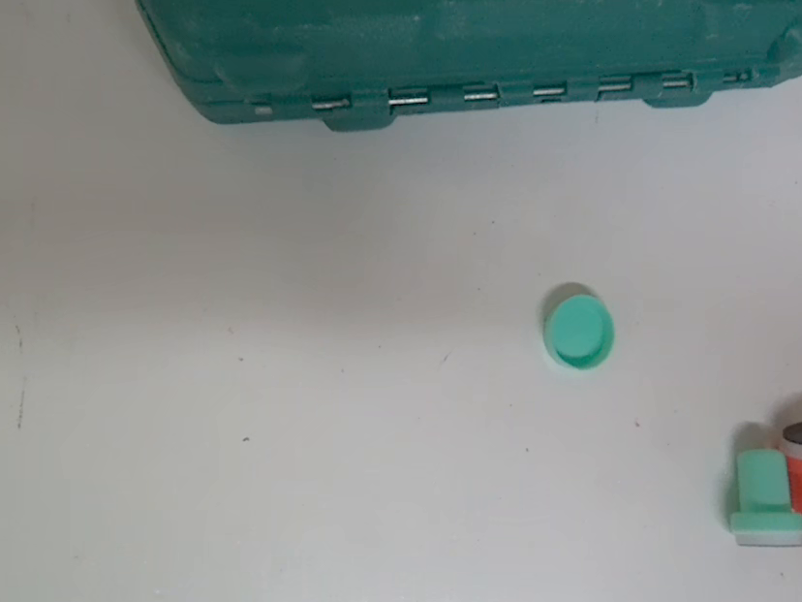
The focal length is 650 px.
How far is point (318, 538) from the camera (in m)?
0.230
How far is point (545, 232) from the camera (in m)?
0.250
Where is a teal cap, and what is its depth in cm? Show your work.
Pixel: (576, 332)
Opposite edges: (560, 303), (600, 364)
Size in pixels = √((600 − 560)² + (364 − 303)²) = 73 px
True size ≈ 2.7 cm
Distance = focal length × true size / size in pixels = 650 × 2.7 / 73 = 24.0 cm
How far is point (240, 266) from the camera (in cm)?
22.5
